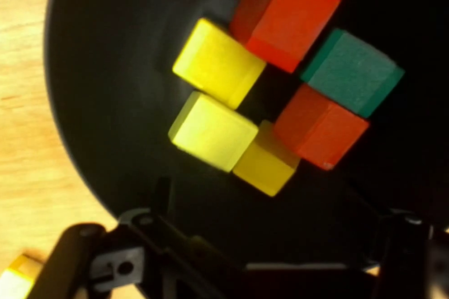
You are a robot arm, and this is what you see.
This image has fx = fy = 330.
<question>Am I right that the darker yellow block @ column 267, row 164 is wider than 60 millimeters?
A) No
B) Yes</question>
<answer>A)</answer>
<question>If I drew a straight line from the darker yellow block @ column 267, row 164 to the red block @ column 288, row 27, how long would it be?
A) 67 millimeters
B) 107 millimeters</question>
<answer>A)</answer>
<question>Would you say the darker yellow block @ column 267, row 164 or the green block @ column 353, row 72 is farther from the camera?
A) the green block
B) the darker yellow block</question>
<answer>B)</answer>
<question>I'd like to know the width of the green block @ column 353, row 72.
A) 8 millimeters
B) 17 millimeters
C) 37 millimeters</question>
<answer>C)</answer>
